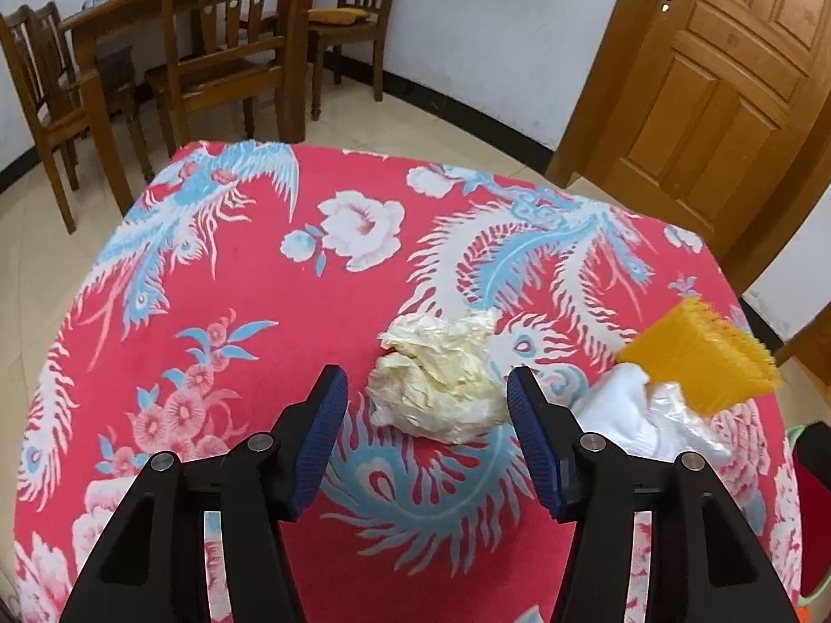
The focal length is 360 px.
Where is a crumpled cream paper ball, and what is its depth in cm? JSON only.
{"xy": [439, 383], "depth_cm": 12.7}
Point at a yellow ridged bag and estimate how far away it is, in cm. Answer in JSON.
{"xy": [697, 363], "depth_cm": 13.8}
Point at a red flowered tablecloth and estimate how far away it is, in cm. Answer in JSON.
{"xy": [267, 262], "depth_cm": 19.5}
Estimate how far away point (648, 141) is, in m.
1.193
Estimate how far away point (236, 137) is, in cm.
123.0
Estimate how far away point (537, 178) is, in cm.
139.5
